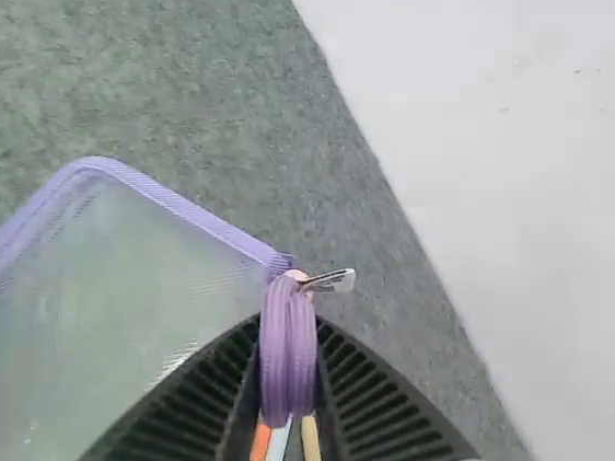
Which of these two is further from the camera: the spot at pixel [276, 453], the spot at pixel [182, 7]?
the spot at pixel [182, 7]

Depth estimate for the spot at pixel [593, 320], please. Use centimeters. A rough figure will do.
35 centimetres

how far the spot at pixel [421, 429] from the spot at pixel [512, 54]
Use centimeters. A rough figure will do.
31 centimetres

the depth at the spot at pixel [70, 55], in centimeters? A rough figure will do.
33 centimetres

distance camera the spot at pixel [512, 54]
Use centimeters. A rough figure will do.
33 centimetres

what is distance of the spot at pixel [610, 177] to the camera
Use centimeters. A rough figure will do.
31 centimetres

